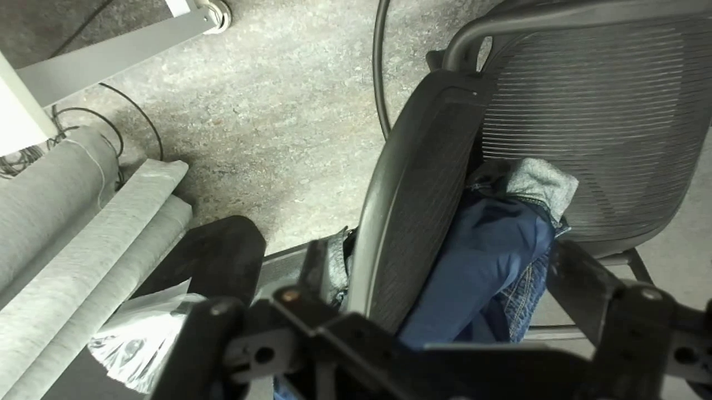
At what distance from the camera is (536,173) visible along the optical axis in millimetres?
530

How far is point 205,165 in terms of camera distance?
1.453 m

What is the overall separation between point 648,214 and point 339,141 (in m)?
0.880

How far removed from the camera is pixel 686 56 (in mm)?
733

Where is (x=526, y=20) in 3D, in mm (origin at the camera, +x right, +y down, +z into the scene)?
(195, -210, 473)

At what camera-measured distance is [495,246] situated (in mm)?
460

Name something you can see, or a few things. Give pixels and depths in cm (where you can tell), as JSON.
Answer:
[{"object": "floor cable", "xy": [379, 72]}, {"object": "seat", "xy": [589, 106], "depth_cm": 79.5}, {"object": "clear plastic bag", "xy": [138, 338]}, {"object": "denim jacket", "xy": [469, 267], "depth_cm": 44.2}]

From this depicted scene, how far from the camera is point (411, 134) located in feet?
0.966

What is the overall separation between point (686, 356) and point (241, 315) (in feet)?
0.403

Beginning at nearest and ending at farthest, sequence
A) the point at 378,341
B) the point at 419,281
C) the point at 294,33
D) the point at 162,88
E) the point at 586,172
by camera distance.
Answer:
the point at 378,341 < the point at 419,281 < the point at 586,172 < the point at 294,33 < the point at 162,88

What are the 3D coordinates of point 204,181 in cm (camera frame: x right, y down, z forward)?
(-56.0, -7.0, 148.9)

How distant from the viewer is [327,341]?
90mm

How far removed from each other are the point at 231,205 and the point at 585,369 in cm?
155.5

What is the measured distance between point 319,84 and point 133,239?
0.690 m

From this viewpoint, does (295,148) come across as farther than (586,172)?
Yes

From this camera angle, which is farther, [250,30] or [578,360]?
[250,30]

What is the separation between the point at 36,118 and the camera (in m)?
0.460

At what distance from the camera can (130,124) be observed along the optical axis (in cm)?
138.7
